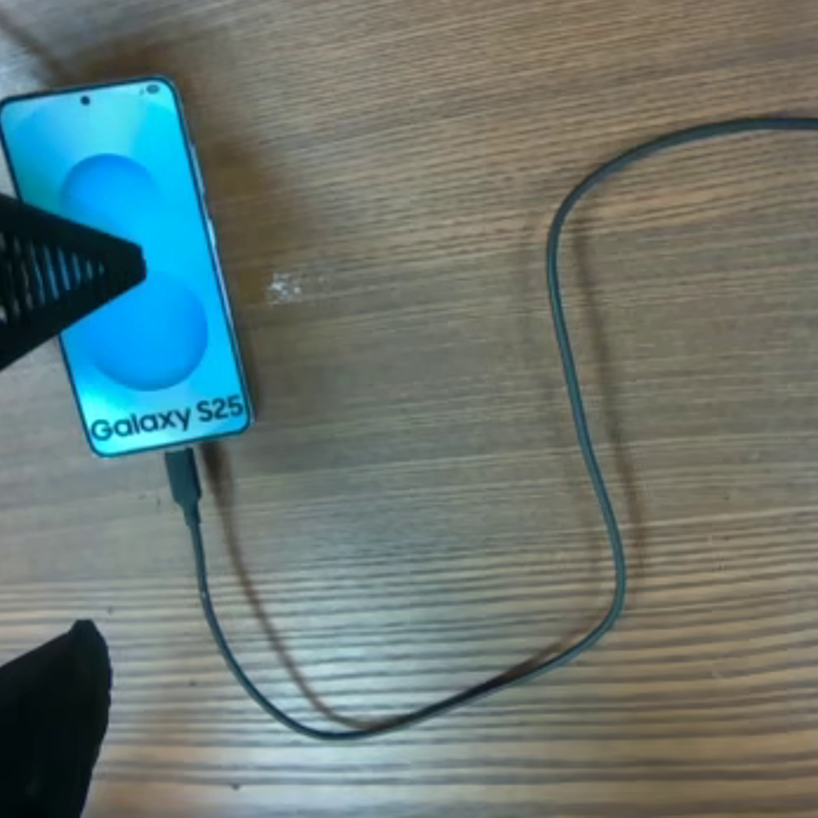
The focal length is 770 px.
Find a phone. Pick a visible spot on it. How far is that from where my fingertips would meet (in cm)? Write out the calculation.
Where the fingertips would meet: at (476, 672), depth ~ 9.5 cm
Phone: at (100, 159), depth ~ 29.3 cm
Forward = object depth - fingertip depth = 29.3 - 9.5 = 19.8 cm
Right of the fingertips ~ -14.6 cm
Down from the fingertips ~ -12.5 cm
Total distance = sqrt(forward**2 + right**2 + down**2) = sqrt(19.8**2 + (-14.6)**2 + (-12.5)**2) = 27.6 cm
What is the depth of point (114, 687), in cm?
38.2
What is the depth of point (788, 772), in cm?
33.5
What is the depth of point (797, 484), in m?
0.302
